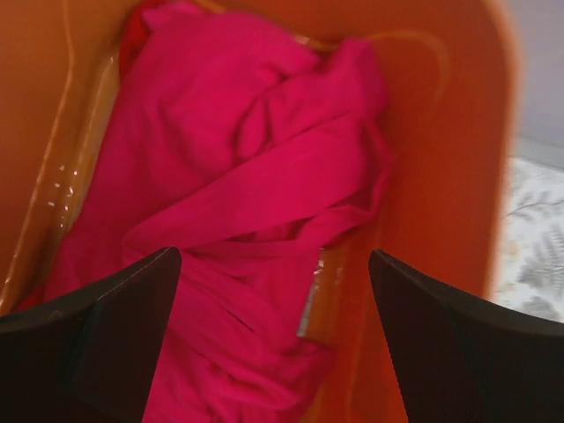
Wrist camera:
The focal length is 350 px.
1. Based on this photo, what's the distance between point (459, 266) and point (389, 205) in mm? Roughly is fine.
82
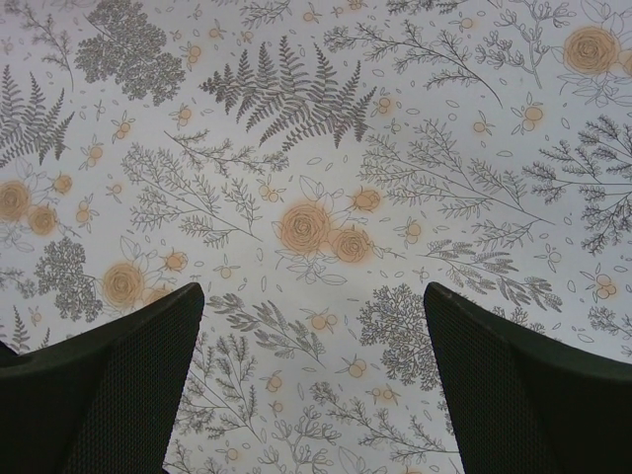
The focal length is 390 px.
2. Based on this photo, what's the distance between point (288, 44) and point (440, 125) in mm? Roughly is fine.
151
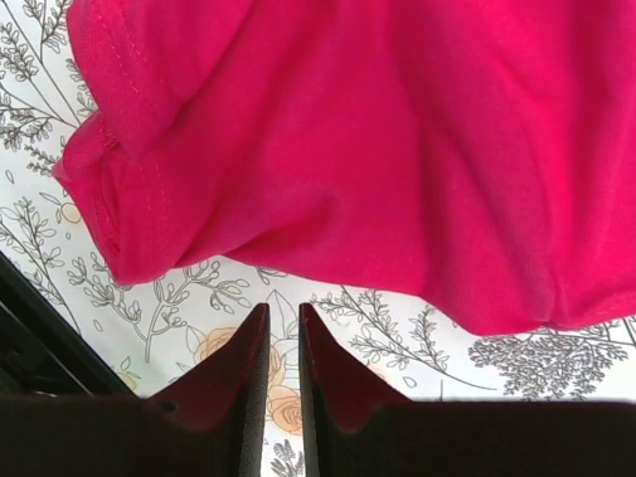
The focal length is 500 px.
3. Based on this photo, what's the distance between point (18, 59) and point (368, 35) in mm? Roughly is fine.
122
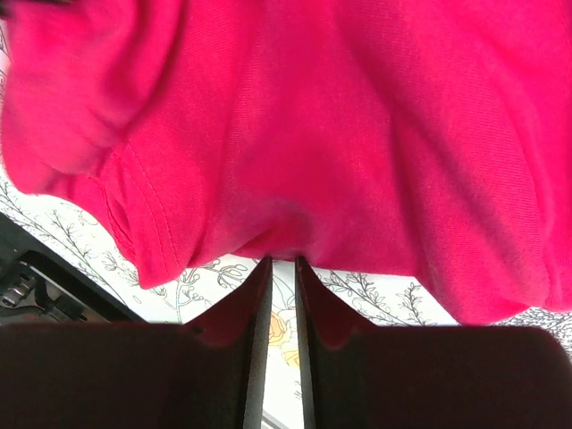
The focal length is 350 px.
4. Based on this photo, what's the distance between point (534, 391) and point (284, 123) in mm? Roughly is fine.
94
